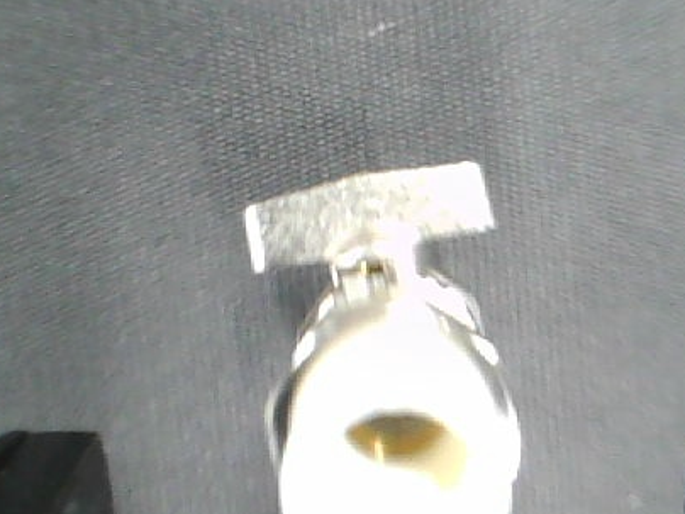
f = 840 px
distance from camera to point (x=114, y=326)? (in millimetres) Leave out the unit.
Answer: 207
Point (x=229, y=462) is how far from the camera? (in millimetres) Leave out the unit.
Answer: 211
Give me the depth of point (x=267, y=358). (in millimetres) Leave out the unit.
Answer: 207
Distance, point (x=258, y=194) to point (x=267, y=358)? (in millimetres) Leave out the unit.
Answer: 40
What is the Euclidean distance between point (x=229, y=462) and point (x=212, y=321)? (in millimetres) Leave out the unit.
Answer: 36
Does point (x=60, y=304) sit beyond the 84 millimetres mark from the camera? Yes or no?
Answer: Yes
